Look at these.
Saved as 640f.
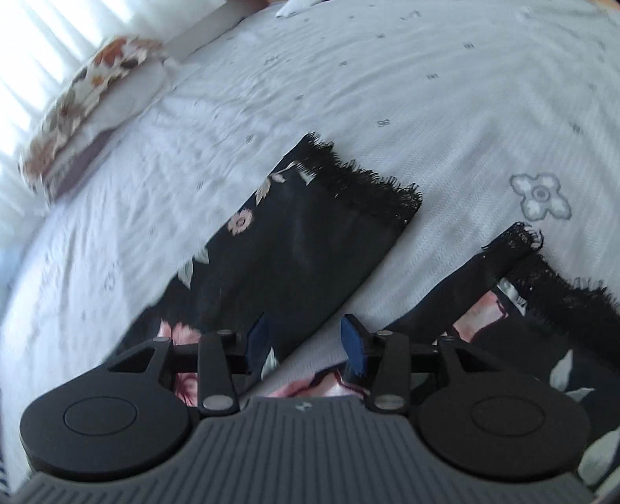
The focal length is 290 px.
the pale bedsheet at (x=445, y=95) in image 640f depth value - 21 cm
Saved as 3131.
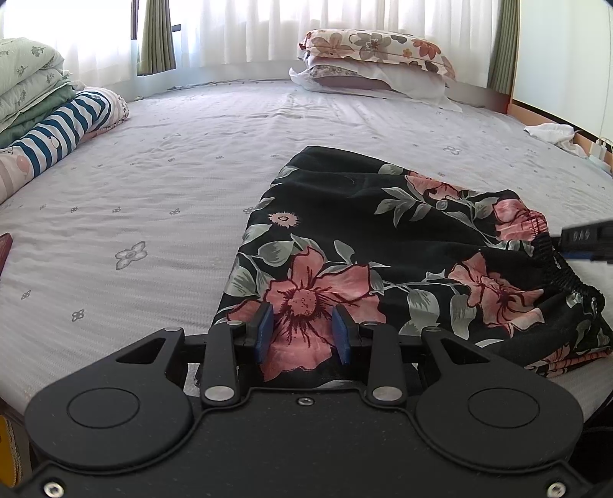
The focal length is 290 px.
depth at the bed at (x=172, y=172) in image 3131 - 36 cm
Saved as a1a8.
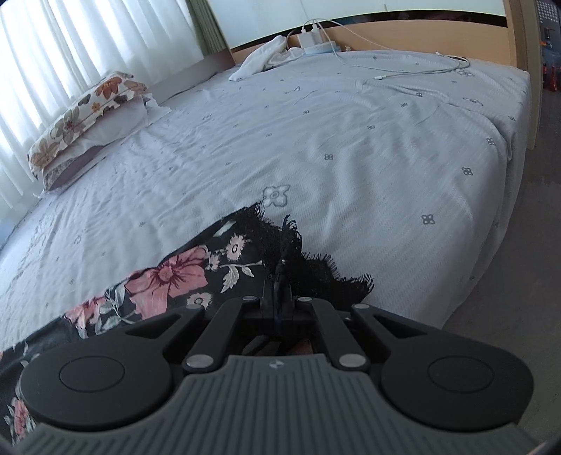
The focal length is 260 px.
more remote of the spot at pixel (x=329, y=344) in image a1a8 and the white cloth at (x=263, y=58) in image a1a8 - the white cloth at (x=263, y=58) in image a1a8
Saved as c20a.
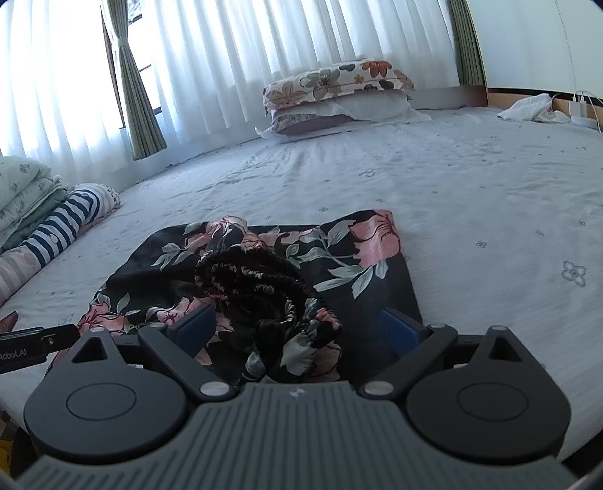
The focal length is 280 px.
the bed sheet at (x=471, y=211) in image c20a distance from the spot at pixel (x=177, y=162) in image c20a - 190 cm
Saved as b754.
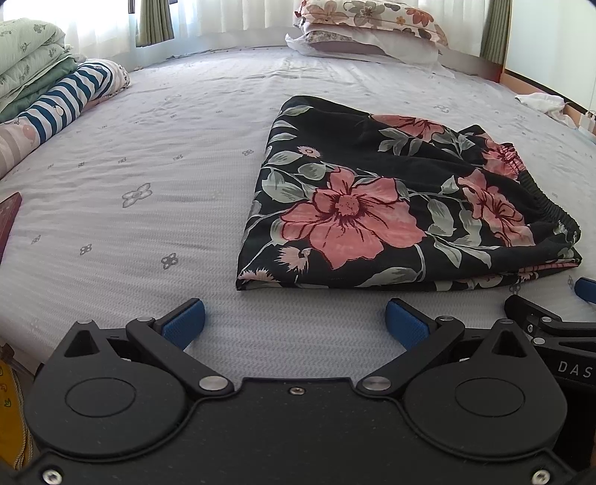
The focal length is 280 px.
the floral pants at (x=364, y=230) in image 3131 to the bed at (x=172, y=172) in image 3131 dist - 28 cm
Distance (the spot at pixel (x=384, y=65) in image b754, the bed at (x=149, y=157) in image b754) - 111 cm
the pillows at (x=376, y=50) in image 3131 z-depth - 101 cm
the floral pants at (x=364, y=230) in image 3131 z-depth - 23 cm
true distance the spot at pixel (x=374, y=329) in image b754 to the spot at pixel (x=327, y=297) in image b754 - 3 cm
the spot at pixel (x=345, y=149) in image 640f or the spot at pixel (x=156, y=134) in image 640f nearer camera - the spot at pixel (x=345, y=149) in image 640f
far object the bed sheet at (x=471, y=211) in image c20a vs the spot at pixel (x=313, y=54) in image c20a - the spot at pixel (x=313, y=54) in image c20a
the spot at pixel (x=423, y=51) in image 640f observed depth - 26 cm
